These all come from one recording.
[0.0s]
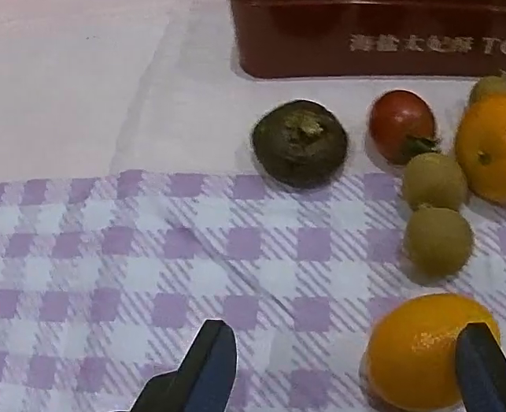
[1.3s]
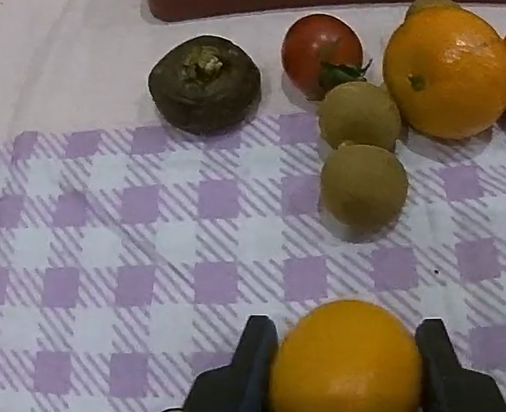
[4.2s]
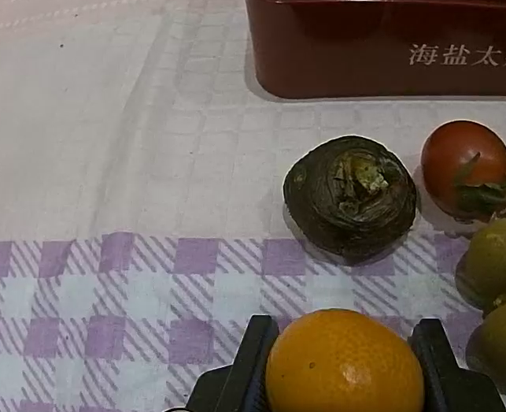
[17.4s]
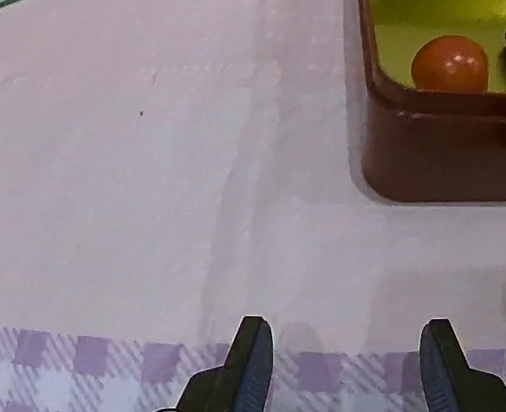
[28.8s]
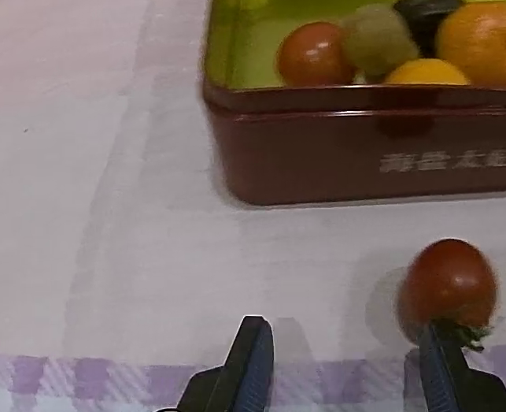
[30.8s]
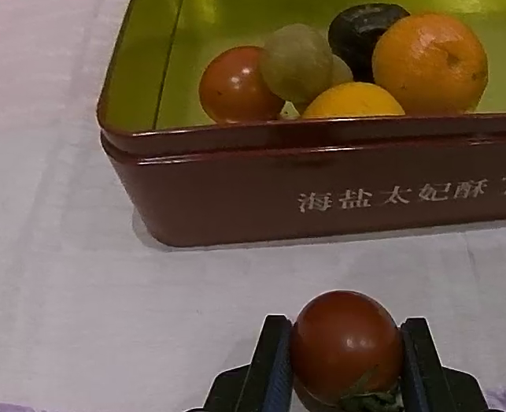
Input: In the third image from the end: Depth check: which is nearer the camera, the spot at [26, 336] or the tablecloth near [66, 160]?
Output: the spot at [26, 336]
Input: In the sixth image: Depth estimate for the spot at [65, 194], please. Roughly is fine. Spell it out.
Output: seventeen centimetres
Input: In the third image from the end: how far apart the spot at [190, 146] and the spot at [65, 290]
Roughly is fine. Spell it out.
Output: seven centimetres
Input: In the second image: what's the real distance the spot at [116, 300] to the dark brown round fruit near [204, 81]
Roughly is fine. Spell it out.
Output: seven centimetres
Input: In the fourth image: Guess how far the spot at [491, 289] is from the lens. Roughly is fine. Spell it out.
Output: fourteen centimetres
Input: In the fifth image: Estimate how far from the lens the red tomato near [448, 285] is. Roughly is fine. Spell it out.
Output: twelve centimetres
